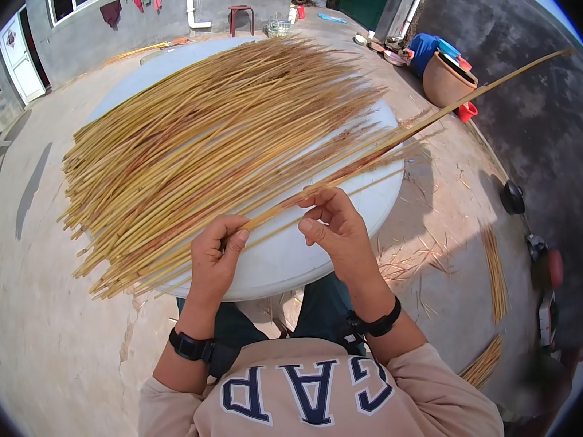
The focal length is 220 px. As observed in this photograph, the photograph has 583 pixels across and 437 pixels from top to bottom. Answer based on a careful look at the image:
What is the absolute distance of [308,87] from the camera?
49.9 cm

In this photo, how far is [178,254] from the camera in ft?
1.014

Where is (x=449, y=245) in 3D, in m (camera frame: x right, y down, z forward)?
(1.105, 0.191, 1.279)

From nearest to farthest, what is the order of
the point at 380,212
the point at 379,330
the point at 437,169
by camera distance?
the point at 379,330 < the point at 380,212 < the point at 437,169

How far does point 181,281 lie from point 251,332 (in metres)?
0.272

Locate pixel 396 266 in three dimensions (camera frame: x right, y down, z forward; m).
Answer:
(0.583, 0.267, 1.127)

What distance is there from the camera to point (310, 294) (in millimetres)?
571

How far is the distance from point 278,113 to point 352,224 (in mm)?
324

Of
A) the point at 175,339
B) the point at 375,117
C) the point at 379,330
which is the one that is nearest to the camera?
the point at 175,339

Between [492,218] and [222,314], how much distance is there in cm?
243.1

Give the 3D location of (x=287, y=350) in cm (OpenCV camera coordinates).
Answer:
(-0.7, 25.7, 37.9)

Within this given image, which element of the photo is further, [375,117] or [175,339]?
[375,117]

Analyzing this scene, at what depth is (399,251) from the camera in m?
1.178

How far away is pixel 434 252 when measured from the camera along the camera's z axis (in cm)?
123.1

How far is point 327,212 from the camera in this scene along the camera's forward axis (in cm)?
29.4

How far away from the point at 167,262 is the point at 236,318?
30.1cm

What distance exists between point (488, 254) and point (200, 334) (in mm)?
2042

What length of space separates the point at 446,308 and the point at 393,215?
2.294 feet

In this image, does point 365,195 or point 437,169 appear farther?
point 437,169

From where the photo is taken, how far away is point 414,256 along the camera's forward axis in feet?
3.865

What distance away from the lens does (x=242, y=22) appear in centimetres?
209.3

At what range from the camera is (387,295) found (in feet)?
0.871
